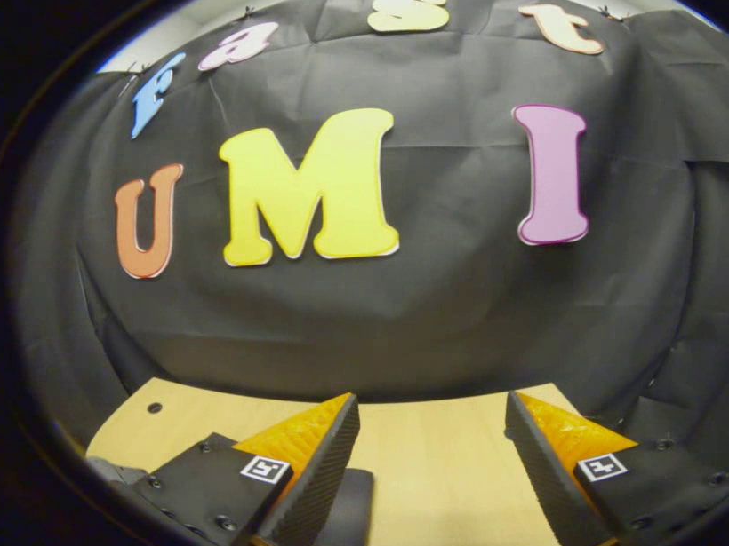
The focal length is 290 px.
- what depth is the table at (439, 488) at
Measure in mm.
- 301 mm.
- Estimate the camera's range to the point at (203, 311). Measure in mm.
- The camera is 577 mm from the point at (203, 311).
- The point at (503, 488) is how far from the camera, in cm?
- Roughly 26.6 cm from the viewpoint.
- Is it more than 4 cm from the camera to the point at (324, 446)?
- Yes.
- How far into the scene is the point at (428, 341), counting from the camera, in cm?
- Depth: 52.3 cm.
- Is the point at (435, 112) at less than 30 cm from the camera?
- No.
